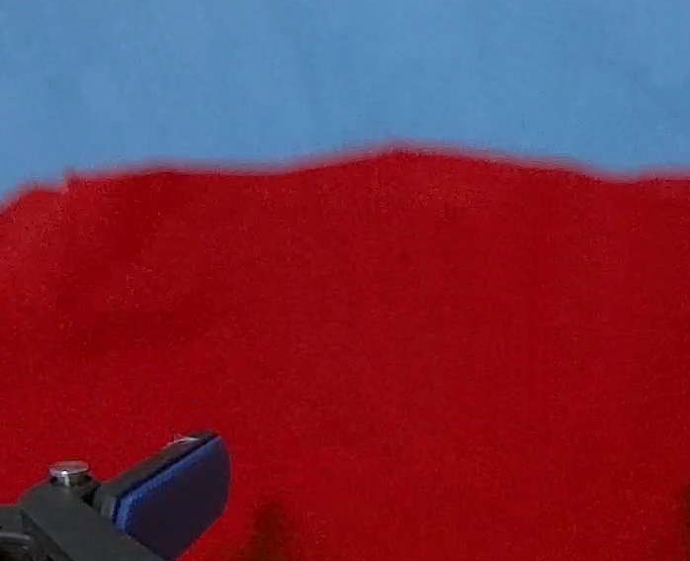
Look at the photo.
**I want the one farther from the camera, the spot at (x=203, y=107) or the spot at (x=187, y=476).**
the spot at (x=203, y=107)

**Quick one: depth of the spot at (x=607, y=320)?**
7.2 inches

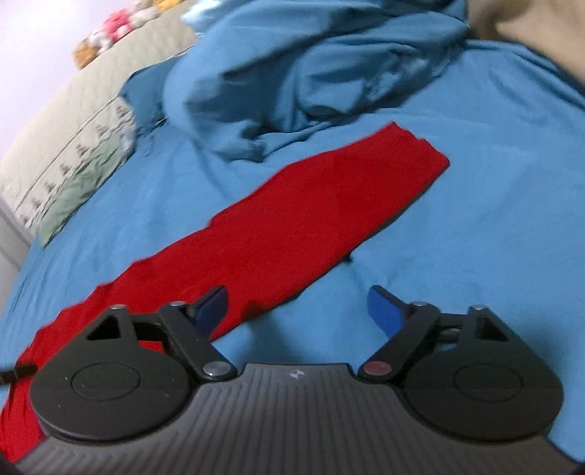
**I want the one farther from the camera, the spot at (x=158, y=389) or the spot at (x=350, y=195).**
the spot at (x=350, y=195)

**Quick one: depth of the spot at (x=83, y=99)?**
37.4 inches

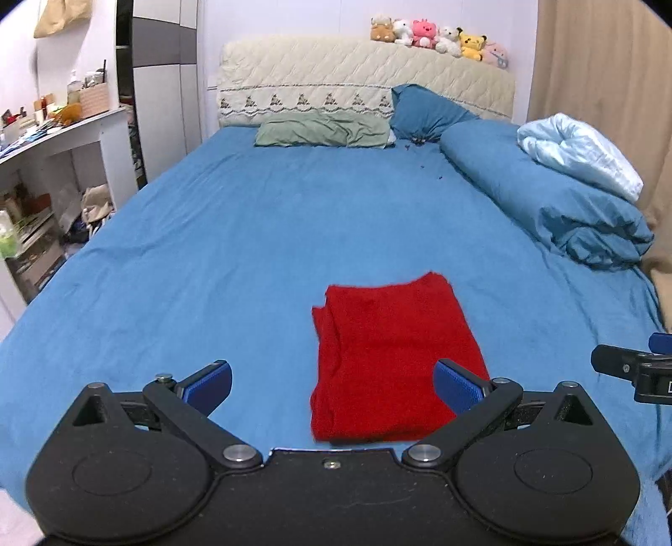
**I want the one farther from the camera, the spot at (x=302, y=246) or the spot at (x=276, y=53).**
the spot at (x=276, y=53)

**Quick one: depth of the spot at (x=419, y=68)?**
53.4 inches

